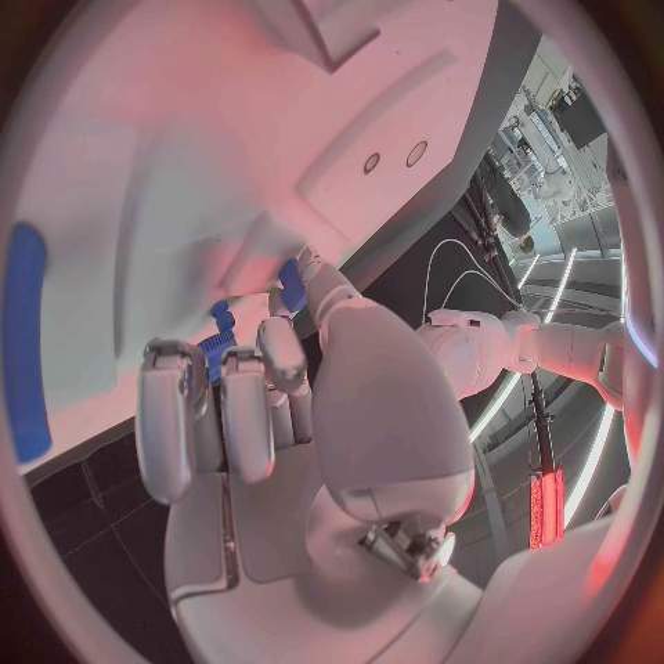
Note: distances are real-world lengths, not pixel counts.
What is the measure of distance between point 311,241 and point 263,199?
0.060 metres

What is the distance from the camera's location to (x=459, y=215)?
0.526 metres

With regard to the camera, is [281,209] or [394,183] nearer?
[281,209]

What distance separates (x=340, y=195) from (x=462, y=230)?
69.8 centimetres

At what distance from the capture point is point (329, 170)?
8.1 centimetres

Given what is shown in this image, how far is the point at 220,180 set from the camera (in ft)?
0.181

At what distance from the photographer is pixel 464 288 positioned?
584mm

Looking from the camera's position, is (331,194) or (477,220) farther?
(477,220)

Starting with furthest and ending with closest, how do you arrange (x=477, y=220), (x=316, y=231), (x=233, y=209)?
(x=477, y=220), (x=316, y=231), (x=233, y=209)

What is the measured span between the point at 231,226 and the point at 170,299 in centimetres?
4.7

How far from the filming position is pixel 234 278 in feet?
0.342

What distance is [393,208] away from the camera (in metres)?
0.180

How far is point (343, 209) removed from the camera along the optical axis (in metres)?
0.119

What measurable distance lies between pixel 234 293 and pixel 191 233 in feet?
0.173

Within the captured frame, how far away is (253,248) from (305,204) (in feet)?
0.119

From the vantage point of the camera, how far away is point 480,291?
0.572m

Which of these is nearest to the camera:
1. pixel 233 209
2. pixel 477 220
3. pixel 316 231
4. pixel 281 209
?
pixel 233 209

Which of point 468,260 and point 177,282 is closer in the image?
point 177,282

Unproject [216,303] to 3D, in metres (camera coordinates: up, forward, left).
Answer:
(0.016, 0.119, 0.077)

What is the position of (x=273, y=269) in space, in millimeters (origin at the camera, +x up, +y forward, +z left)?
(35, 126, 37)

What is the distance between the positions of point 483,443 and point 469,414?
2016mm

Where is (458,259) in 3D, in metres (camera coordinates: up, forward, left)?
(0.215, 0.566, -0.491)

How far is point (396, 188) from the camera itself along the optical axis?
14.2cm
